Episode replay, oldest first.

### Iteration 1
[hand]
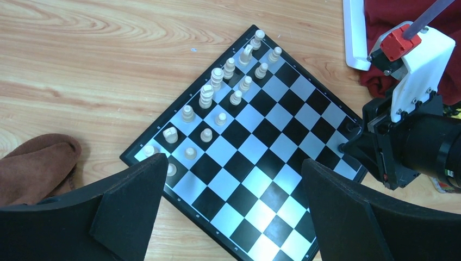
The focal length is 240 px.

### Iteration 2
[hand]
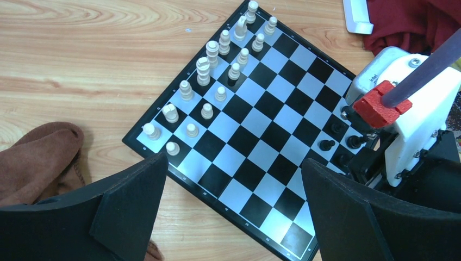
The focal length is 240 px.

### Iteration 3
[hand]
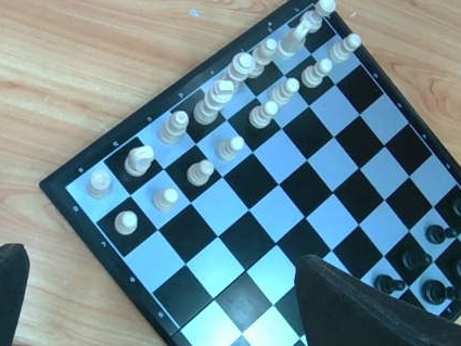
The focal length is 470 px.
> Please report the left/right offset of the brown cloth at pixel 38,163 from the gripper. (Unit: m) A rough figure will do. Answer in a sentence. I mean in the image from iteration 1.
The lateral shift required before the jaws line up with the brown cloth at pixel 38,163 is 0.22 m to the left.
